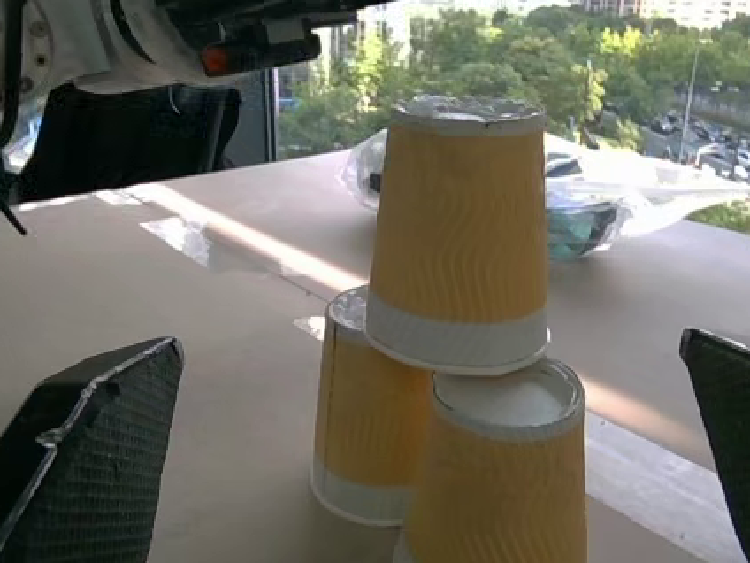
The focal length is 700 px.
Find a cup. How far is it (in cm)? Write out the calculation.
Position in the image: (492, 549)
Edge pixels: (411, 509), (584, 503)
Size in the image = sqrt((584 - 411)**2 + (509 - 503)**2) = 173 px
Physical size ~ 6.1 cm
Distance from the camera = focal length * physical size / size in the image = 700 * 6.1 / 173 = 24.7 cm
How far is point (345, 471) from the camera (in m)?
0.293
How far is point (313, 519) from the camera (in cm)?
29.4
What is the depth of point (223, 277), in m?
0.541
